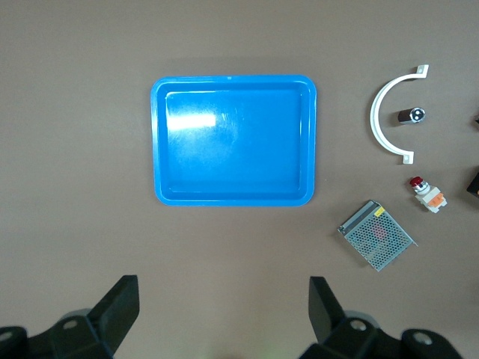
Q: Do you know how wide the blue tray at (235, 136) is? Report lengths in cm. Format: JSON
A: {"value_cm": 33.2}
Q: distance the tiny dark cylindrical capacitor at (415, 115) and the blue tray at (235, 136)
Report lengths in cm. Format: JSON
A: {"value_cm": 35.4}
